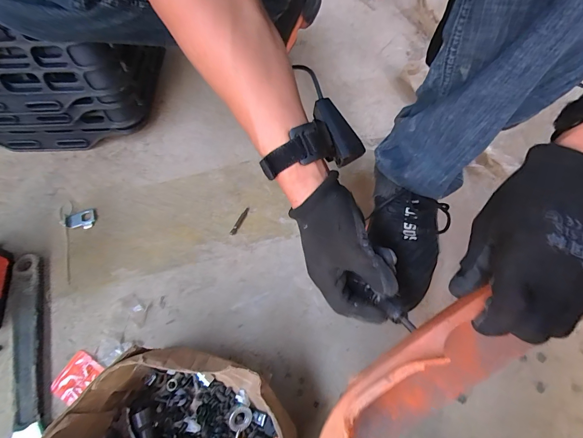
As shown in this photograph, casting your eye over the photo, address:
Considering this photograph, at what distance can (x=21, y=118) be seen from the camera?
0.482 m

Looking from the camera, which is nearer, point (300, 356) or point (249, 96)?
point (249, 96)

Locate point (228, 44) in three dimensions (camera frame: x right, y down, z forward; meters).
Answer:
(-0.054, -0.149, 0.269)

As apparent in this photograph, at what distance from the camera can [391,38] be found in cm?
67.4

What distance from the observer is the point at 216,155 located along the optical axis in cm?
52.8

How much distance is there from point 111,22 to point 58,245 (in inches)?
12.17

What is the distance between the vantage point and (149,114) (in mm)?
541

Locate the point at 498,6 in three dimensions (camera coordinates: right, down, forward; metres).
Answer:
(0.137, -0.141, 0.208)

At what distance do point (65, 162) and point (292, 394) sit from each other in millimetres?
501

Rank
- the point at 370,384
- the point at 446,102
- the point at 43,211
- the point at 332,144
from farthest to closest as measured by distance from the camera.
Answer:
the point at 43,211
the point at 332,144
the point at 446,102
the point at 370,384

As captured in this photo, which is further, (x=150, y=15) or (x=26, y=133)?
(x=26, y=133)

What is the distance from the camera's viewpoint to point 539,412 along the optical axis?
377 millimetres

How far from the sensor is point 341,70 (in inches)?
24.85

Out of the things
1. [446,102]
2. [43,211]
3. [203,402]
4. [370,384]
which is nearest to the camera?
[370,384]

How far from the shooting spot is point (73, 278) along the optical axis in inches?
16.87

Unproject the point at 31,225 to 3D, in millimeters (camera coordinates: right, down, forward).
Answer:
(-388, 10, 468)

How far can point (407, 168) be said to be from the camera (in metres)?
0.347

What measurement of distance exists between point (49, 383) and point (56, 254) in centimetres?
16.7

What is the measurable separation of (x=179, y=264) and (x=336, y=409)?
30.0cm

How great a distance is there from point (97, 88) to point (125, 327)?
0.332 metres

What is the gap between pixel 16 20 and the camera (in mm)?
278

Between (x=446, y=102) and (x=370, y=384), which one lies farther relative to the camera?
(x=446, y=102)

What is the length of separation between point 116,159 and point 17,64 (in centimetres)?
16.9
